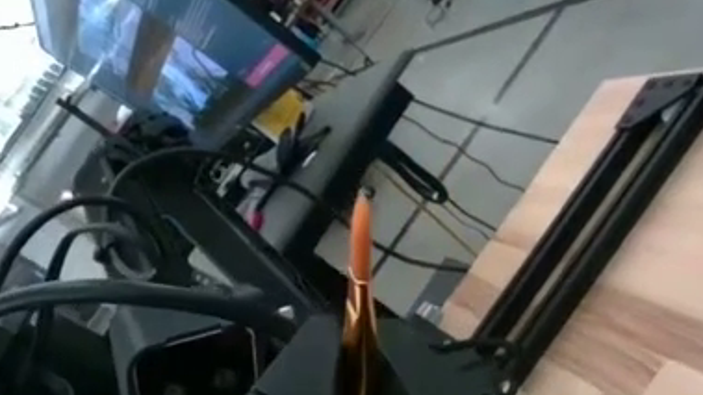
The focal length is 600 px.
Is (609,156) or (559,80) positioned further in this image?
(559,80)

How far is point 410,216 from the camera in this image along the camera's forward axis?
116.02 inches

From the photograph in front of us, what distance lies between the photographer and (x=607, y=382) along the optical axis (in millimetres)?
467

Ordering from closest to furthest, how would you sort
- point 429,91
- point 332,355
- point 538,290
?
point 332,355 < point 538,290 < point 429,91

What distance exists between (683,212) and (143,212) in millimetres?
430

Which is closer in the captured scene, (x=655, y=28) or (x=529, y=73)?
(x=655, y=28)

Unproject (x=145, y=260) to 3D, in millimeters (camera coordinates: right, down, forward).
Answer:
(-128, 39, 361)

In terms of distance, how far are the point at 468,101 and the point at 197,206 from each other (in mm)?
2976

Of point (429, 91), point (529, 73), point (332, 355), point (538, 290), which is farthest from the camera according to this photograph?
point (429, 91)

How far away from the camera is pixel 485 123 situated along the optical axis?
2.987 m

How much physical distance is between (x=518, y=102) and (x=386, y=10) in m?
3.161

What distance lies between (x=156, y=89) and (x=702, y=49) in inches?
71.53

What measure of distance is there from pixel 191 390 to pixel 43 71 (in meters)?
4.531

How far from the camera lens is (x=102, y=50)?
1.033 meters

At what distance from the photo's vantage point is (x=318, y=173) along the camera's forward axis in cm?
94.9

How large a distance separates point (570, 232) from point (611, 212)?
0.043 m

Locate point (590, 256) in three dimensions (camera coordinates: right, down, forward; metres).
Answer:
(0.209, 0.053, 0.547)

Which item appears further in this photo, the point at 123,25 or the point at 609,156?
the point at 123,25

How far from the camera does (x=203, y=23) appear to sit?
0.775 m

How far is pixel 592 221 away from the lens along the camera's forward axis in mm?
579

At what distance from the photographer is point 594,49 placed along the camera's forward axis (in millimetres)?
2619

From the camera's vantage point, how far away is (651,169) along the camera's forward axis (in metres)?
0.557

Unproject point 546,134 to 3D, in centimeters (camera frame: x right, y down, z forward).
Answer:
(76.4, -24.5, 249.2)
